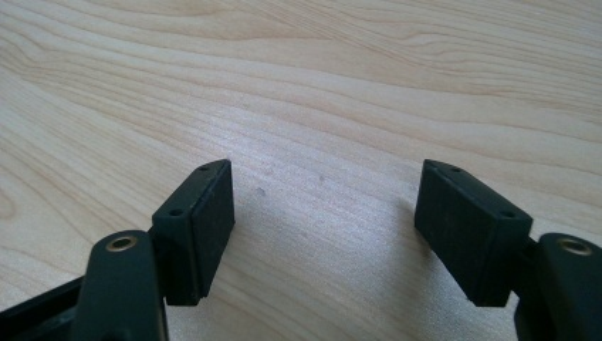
[request] What depth would a depth sensor at the camera report for the spot at (x=217, y=24)? In mm, please. Just the number.
[reply] 155
[request] What depth would a depth sensor at the camera report for the spot at (x=176, y=30)? In mm, please. Just the number.
[reply] 154
[request] What depth would a depth sensor at the camera report for the spot at (x=244, y=144)? In mm, please. Just the number.
[reply] 121
[request] What depth would a depth sensor at the camera report for the spot at (x=358, y=147)? In mm, please. Just the number.
[reply] 120
[request] What depth would a depth sensor at the camera report for the spot at (x=425, y=166)? In mm, please. Just the number.
[reply] 90
[request] What depth would a depth sensor at the camera report for the spot at (x=384, y=176)? In mm, please. Just the number.
[reply] 113
[request] The spot at (x=266, y=201): less than 50 mm from camera? (yes/no)
[reply] no
[request] Length of the straight line joining the spot at (x=358, y=147) and the spot at (x=384, y=176)? In mm, please. Just the number.
[reply] 15
